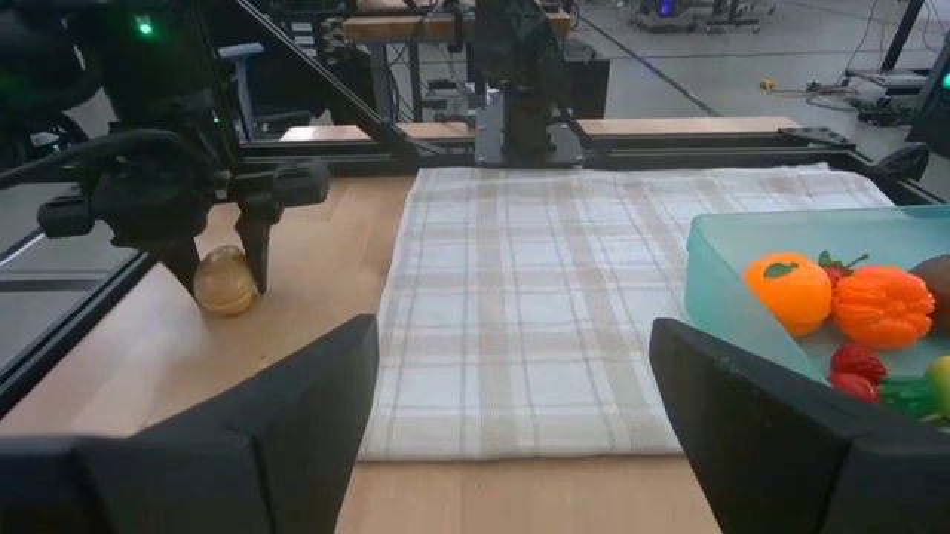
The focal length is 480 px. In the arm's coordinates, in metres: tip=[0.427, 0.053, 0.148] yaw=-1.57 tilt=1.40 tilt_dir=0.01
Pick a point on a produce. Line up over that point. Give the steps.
Produce: at (882, 303)
Going straight down, the gripper lands: below the image
Error right in the image ~ 0.237 m
Error up in the image ~ 0.157 m
Image right, in the arm's axes = (cos(yaw), sin(yaw)) = (cos(-1.57), sin(-1.57)) = (0.001, -1.000)
Image up, in the arm's axes = (-sin(yaw), cos(yaw)) = (1.000, 0.001)
Move = error right * image right + error up * image up = 0.237 * (0.001, -1.000) + 0.157 * (1.000, 0.001) = (0.157, -0.237) m
New position = tip + move = (0.427, 0.053) + (0.157, -0.237) = (0.584, -0.184) m
Distance to move = sqrt(0.157**2 + (-0.237)**2) = 0.284 m
Lined up already (within 0.02 m)? 0.284 >= 0.02, so no
